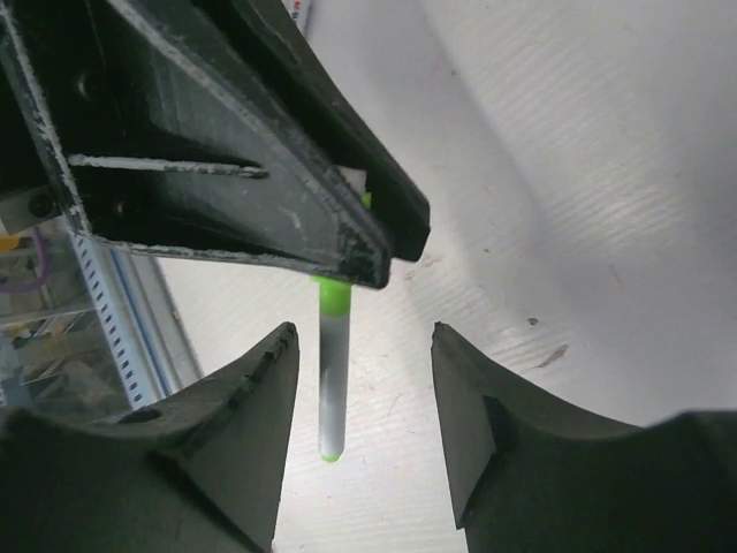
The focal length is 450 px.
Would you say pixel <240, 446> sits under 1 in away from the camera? No.
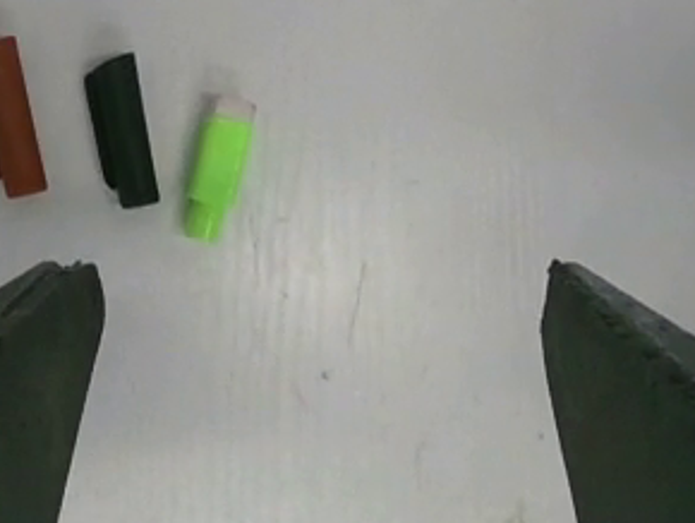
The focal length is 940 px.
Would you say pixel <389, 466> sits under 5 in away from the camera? No.
